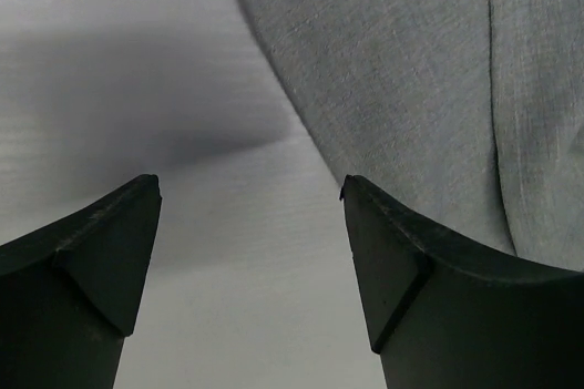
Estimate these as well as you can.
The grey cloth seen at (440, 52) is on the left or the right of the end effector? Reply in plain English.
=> With the gripper as reference, the grey cloth seen at (440, 52) sits to the right.
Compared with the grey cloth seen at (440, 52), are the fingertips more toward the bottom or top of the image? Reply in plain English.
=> The fingertips are closer to the bottom edge than the grey cloth seen at (440, 52).
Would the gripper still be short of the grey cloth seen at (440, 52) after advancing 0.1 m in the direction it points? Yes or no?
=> no
